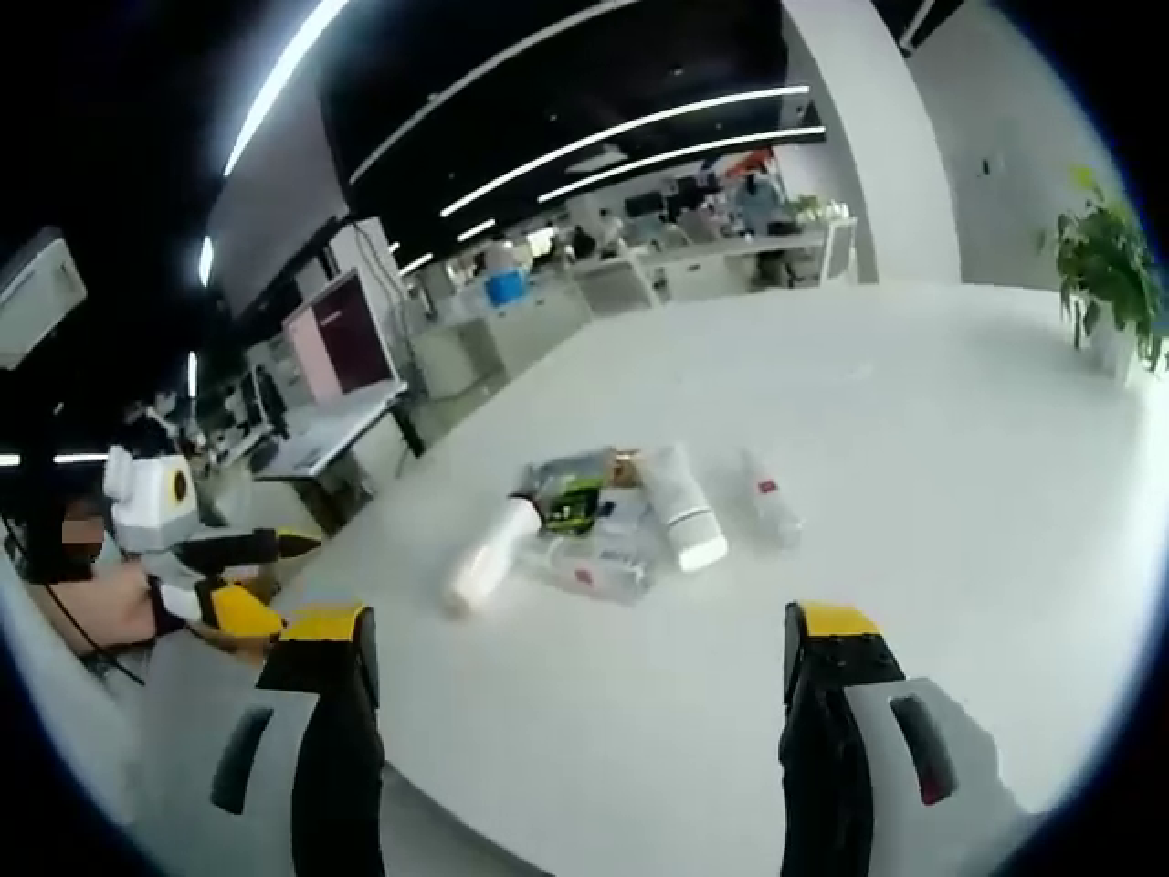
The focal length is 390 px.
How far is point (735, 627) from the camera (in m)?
0.225
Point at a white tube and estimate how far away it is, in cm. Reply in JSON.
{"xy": [680, 503], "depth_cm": 31.4}
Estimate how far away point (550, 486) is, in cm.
45.2
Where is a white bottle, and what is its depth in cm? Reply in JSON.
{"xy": [484, 554], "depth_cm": 32.9}
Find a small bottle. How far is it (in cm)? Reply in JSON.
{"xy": [766, 497], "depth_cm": 28.1}
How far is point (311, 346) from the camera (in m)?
0.685
